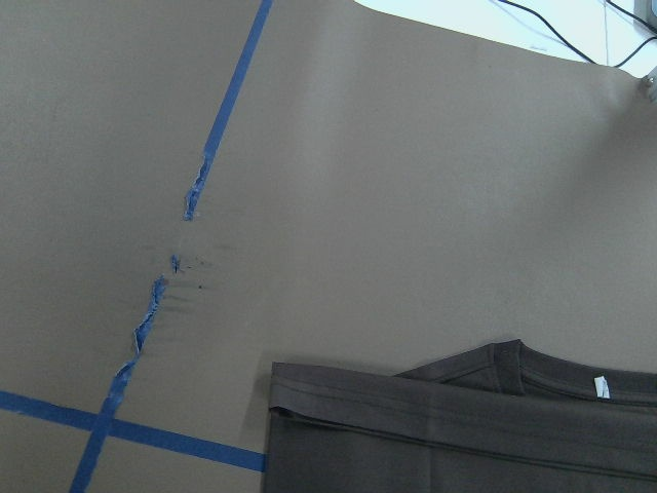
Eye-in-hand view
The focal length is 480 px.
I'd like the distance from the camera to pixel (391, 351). 0.330 m
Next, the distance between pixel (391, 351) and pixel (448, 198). 0.133 m
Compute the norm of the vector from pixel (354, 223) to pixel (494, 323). 0.125 m
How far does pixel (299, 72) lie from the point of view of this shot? 0.415 m
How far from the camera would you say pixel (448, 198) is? 0.382 m
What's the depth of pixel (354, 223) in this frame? 0.364 m
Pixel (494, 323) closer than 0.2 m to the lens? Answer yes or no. no
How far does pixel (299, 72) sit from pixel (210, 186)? 0.135 m
